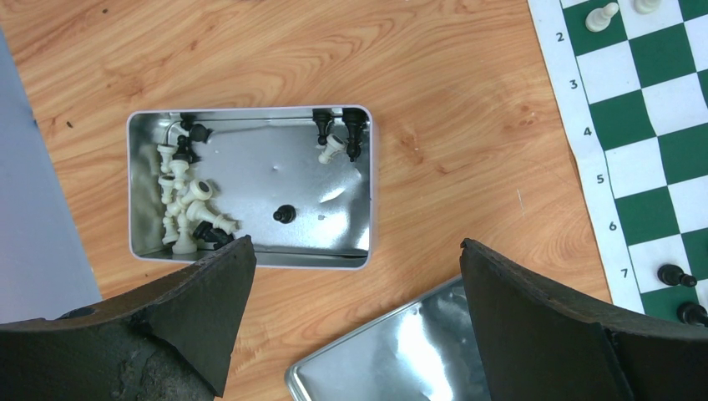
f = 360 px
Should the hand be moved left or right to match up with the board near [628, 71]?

right

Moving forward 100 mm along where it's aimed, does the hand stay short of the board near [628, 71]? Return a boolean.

true

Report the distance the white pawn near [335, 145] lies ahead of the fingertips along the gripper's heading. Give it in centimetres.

about 13.6 cm

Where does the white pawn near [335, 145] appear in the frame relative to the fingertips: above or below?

above

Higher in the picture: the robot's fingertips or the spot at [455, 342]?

the robot's fingertips

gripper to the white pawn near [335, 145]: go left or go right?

left

